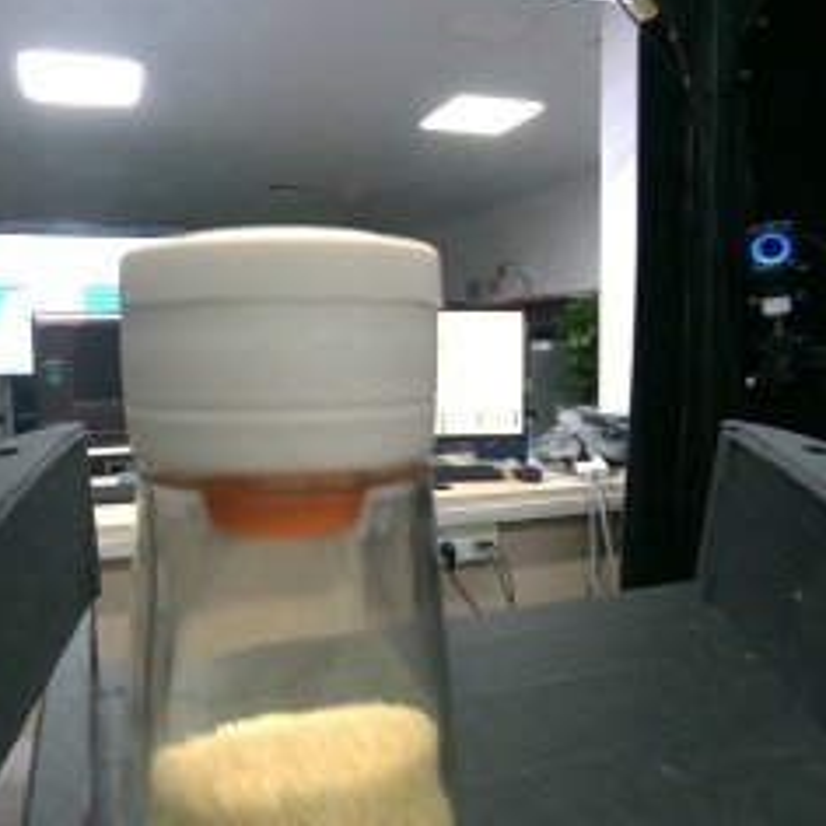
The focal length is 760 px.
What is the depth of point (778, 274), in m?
1.132
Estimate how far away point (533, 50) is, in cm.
339.6
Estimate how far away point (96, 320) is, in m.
1.640
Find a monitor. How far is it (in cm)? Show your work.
Location: (481, 334)
Endpoints: (479, 435), (483, 313)
Span in pixels = √((483 - 479)² + (435 - 313)²) = 122 px
True span ≈ 29.5 cm
Depth = focal length × true span / span in pixels = 760 × 29.5 / 122 = 183.8 cm
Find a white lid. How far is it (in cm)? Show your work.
Location: (281, 316)
Endpoints: (278, 228), (285, 469)
Span in pixels = √((285 - 278)² + (469 - 228)²) = 241 px
True span ≈ 3.3 cm
Depth = focal length × true span / span in pixels = 760 × 3.3 / 241 = 10.4 cm
